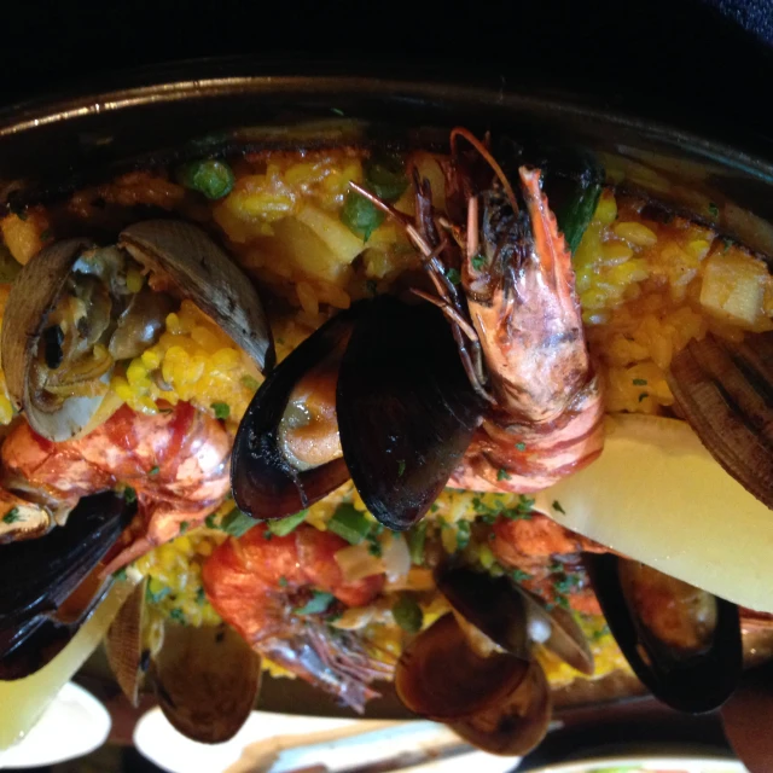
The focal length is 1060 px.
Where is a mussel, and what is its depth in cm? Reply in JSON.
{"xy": [367, 422], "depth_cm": 26.4}
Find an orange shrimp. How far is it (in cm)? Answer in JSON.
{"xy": [528, 348], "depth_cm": 26.8}
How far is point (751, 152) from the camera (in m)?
0.24
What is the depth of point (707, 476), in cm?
30.0
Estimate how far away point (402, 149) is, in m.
0.26
